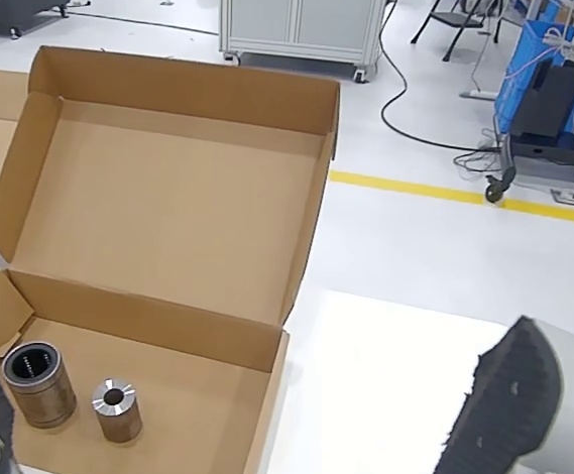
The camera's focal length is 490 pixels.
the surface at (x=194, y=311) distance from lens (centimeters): 46
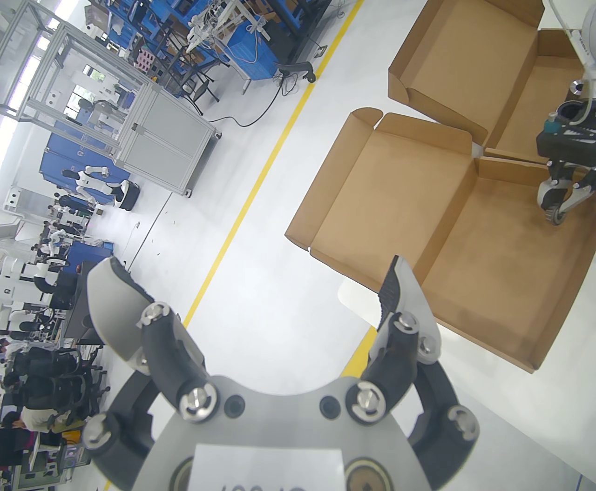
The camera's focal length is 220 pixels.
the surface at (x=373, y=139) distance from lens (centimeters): 48
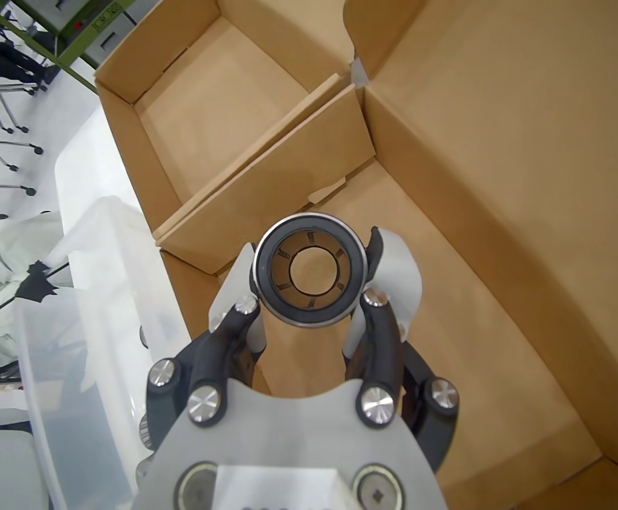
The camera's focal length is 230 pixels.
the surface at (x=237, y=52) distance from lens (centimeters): 29
